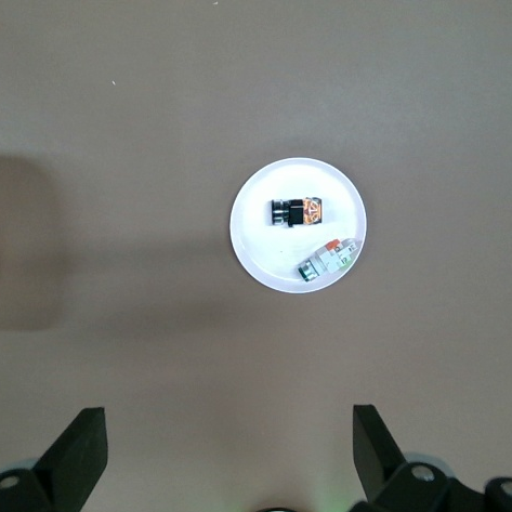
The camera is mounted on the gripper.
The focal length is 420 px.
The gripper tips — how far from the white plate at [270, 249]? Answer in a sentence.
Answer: The Euclidean distance from the gripper fingertips to the white plate at [270, 249] is 0.436 metres.
